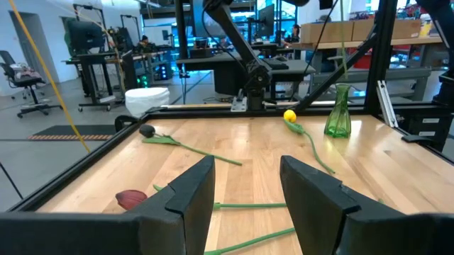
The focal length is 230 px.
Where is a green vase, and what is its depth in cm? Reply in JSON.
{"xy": [338, 127], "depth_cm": 57.6}
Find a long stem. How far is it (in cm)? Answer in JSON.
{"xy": [194, 149], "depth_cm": 55.3}
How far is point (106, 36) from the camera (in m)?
4.327
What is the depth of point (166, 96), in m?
2.603
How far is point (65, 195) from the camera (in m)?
0.403
